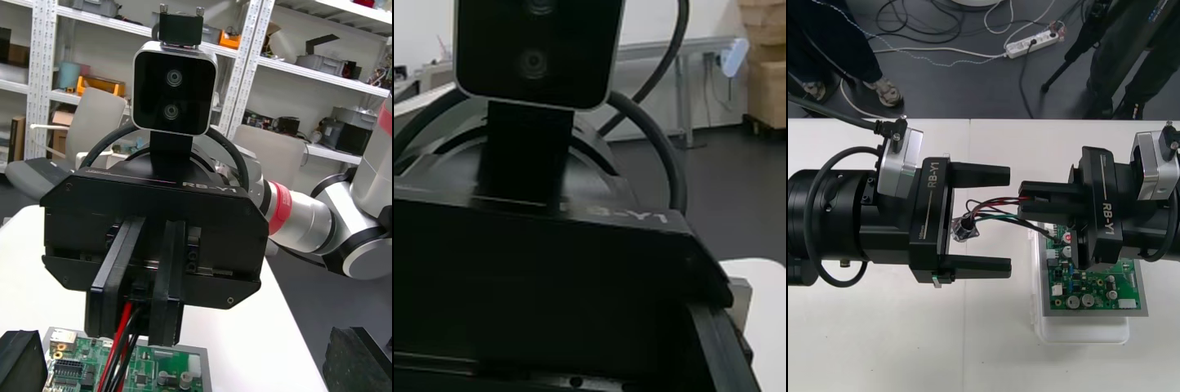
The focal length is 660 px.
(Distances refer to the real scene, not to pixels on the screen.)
Quick check: how far is the point at (538, 203) from the point at (766, 83)? No need to be exact. Answer: 5.2 m.
Quick check: how far is the point at (726, 5) from the point at (748, 386)? No need to be exact. Answer: 5.5 m.
Quick check: how far is the point at (545, 176) from the point at (696, 206)? No need to be exact. Answer: 3.9 m.
Depth of the point at (545, 176) from the viewer? No need to be exact. Answer: 0.2 m.
The point at (726, 5) vs the point at (748, 386), which is nearer the lens? Answer: The point at (748, 386).
Depth to the point at (696, 206), please. No need to be exact. Answer: 4.0 m.
Find the distance between the point at (766, 83) and the camera. No need to be exact. Answer: 5.1 m.
